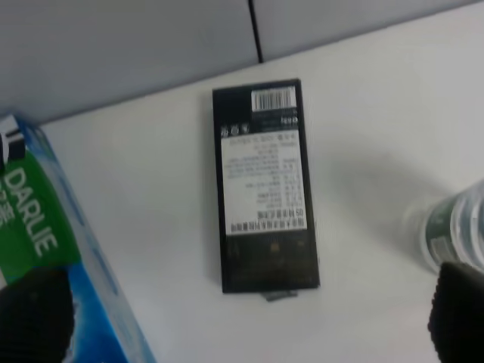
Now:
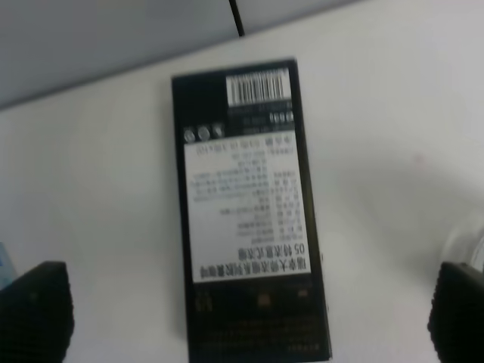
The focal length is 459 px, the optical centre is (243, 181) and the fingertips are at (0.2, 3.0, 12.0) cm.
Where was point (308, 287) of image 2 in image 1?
[305, 239]
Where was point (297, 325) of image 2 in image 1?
[297, 265]
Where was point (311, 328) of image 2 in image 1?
[306, 267]
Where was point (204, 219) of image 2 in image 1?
[234, 191]
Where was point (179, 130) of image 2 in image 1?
[217, 128]
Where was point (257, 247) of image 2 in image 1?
[270, 210]
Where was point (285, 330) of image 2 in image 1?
[288, 268]
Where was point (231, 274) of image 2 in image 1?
[252, 228]
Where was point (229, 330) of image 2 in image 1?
[250, 268]
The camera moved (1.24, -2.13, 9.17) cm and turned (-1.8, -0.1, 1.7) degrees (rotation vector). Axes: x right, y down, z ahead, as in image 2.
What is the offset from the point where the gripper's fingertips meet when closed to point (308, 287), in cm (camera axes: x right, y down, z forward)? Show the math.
Match in image 1: (305, 239)
Lens distortion: small
Without the rotation = (305, 239) rotated by (1.8, 0.1, -1.7) degrees = (307, 223)
Parallax in y = 223 - 287 = -64 px
Pixels from centre = 223 - 181 = 42 px
Depth = (focal length * move down - pixels from centre * move ahead) / parallax = (459 * (-2.13) - 42 * 9.17) / (-64) = (-977.67 - 385.14) / (-64) = -1362.81 / (-64) = 21.3 cm
Right of the camera = (x - centre x) * depth / focal length = (308 - 243) * 21.3 / 459 = 3.0 cm
Down from the camera = (y - centre y) * depth / focal length = (287 - 181) * 21.3 / 459 = 4.9 cm
Offset = (right, down, depth) - fingertips = (3.0, 4.9, 21.3) - (0.2, 3.0, 12.0) = (2.8, 1.9, 9.3) cm
Would the fingertips close on that exact spot? no
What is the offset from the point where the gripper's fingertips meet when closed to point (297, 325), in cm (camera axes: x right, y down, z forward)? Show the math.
Match in image 1: (297, 265)
Lens distortion: small
Without the rotation = (297, 265) rotated by (1.8, 0.1, -1.7) degrees = (300, 249)
Parallax in y = 249 - 325 = -76 px
Pixels from centre = 249 - 181 = 68 px
Depth = (focal length * move down - pixels from centre * move ahead) / parallax = (459 * (-2.13) - 68 * 9.17) / (-76) = (-977.67 - 623.56) / (-76) = -1601.23 / (-76) = 21.1 cm
Right of the camera = (x - centre x) * depth / focal length = (297 - 243) * 21.1 / 459 = 2.5 cm
Down from the camera = (y - centre y) * depth / focal length = (325 - 181) * 21.1 / 459 = 6.6 cm
Offset = (right, down, depth) - fingertips = (2.5, 6.6, 21.1) - (0.2, 3.0, 12.0) = (2.3, 3.6, 9.1) cm
Would the fingertips close on that exact spot? no
